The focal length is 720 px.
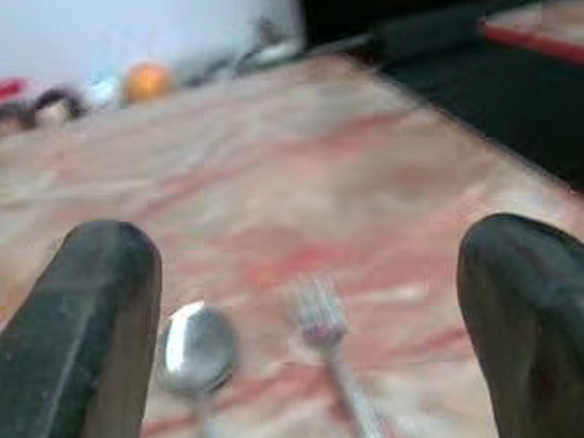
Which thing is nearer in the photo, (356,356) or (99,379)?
(99,379)

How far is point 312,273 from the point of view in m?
0.42

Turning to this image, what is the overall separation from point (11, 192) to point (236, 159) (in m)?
0.23

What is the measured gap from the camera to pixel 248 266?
1.450 ft

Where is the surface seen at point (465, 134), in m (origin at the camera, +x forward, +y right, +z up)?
(0.615, 0.147, 0.072)

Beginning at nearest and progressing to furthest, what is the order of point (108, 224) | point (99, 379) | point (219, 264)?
point (99, 379), point (108, 224), point (219, 264)

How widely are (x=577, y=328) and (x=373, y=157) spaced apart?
533 mm

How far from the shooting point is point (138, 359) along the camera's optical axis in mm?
86

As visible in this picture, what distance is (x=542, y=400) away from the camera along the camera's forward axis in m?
0.08

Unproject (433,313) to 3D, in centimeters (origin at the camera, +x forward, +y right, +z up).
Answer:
(35.5, 7.0, -4.7)

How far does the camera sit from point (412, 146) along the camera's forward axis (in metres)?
0.61

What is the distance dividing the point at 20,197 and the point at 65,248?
628mm

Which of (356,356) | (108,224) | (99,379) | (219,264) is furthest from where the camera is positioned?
(219,264)

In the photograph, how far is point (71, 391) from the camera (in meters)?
0.06

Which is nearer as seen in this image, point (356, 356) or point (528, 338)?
point (528, 338)

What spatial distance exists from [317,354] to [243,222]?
192 mm

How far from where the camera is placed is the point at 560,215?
0.43 metres

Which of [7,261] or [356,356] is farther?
[7,261]

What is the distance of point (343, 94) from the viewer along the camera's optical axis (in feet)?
2.70

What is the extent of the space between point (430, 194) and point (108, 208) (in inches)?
10.69

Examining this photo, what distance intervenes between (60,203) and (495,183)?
0.38 metres

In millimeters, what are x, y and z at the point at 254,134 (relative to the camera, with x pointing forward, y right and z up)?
(734, -40, 86)

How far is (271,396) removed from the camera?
12.38 inches
